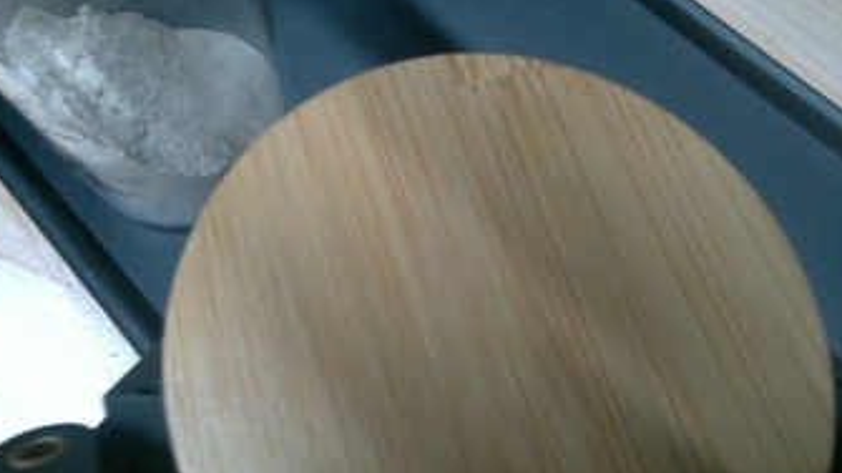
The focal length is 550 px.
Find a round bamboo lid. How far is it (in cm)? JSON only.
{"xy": [498, 328], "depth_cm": 5.1}
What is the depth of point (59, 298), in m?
0.15
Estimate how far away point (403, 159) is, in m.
0.06
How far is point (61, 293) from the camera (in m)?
0.15
